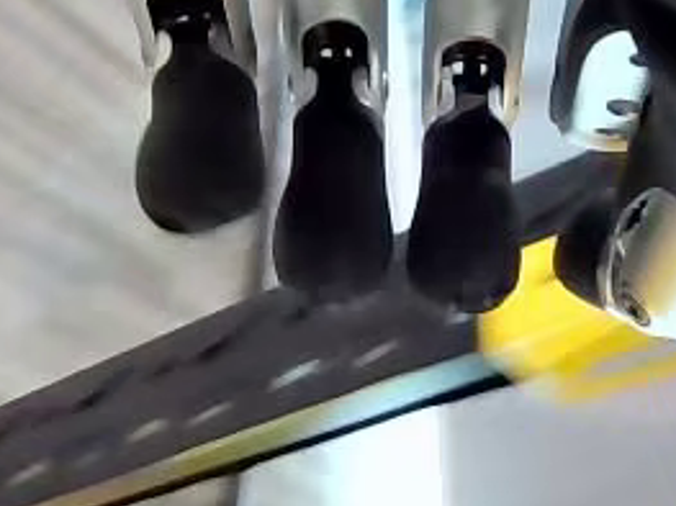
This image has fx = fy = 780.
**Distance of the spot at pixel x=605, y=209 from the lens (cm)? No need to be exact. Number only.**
13

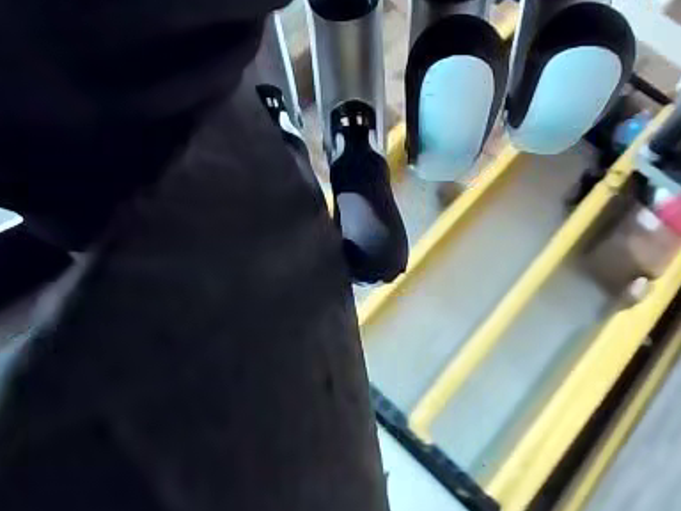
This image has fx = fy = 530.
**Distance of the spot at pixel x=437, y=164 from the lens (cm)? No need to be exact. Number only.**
11

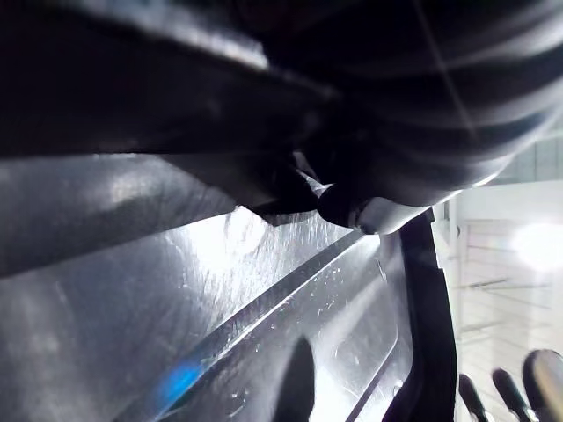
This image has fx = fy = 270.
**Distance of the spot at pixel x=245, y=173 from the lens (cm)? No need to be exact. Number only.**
9

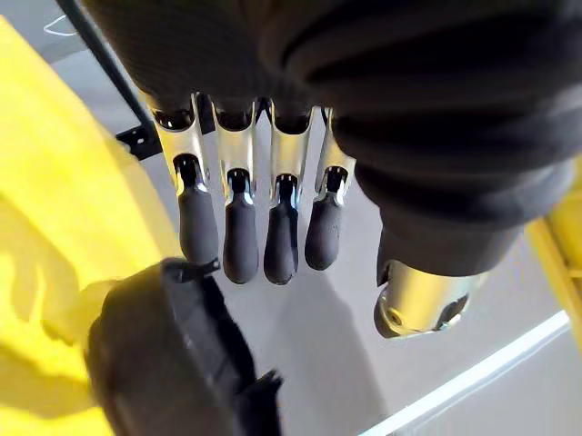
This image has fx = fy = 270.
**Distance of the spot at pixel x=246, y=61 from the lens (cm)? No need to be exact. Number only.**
6

